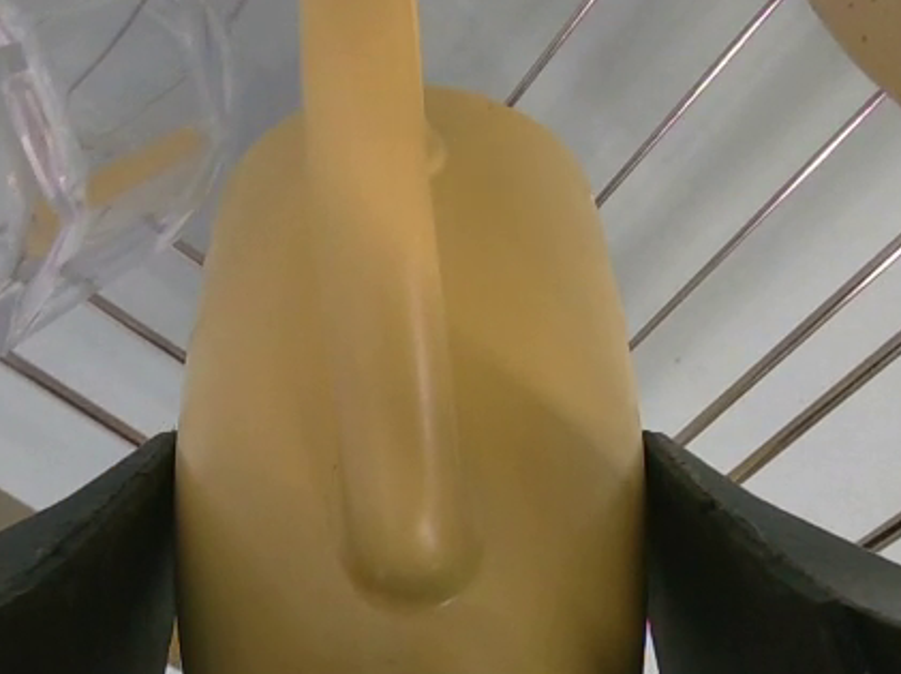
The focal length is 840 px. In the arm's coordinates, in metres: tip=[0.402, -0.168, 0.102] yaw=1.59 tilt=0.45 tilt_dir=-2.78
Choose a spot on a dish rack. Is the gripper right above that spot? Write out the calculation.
Dish rack: pixel (869, 326)
Going straight down, the gripper lands at: (414, 440)
Error right in the picture ≈ 0.105 m
Error up in the picture ≈ -0.011 m, ignoring height (the point only appears above the landing spot because of the viewpoint)
Picture right, in the arm's axes = (cos(yaw), sin(yaw)) = (cos(1.59), sin(1.59)) = (-0.019, 1.000)
Picture up, in the arm's axes = (-sin(yaw), cos(yaw)) = (-1.000, -0.019)
Move = error right × picture right + error up × picture up = 0.105 × (-0.019, 1.000) + (-0.011) × (-1.000, -0.019) = (0.009, 0.105) m
New position = tip + move = (0.402, -0.168) + (0.009, 0.105) = (0.411, -0.063) m
Length of the move = √(0.009² + 0.105²) = 0.105 m
Lined up (within 0.02 m)? 0.105 ≥ 0.02, so no
